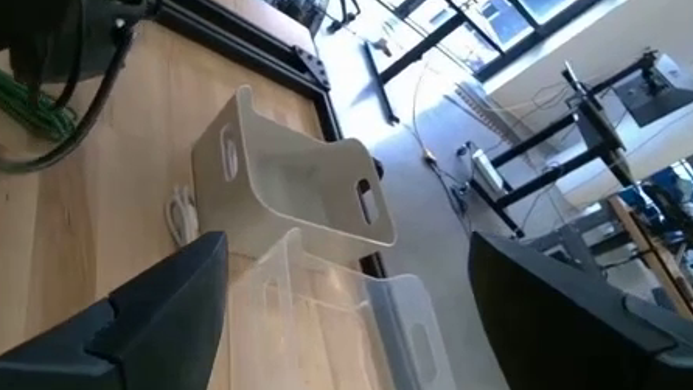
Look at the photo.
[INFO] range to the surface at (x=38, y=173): 1.1 ft
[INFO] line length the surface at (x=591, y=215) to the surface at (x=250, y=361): 10.9 ft
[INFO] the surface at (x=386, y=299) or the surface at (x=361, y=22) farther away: the surface at (x=361, y=22)
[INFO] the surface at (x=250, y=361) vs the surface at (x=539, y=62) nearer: the surface at (x=250, y=361)
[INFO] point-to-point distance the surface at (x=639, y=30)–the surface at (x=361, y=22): 8.0 ft
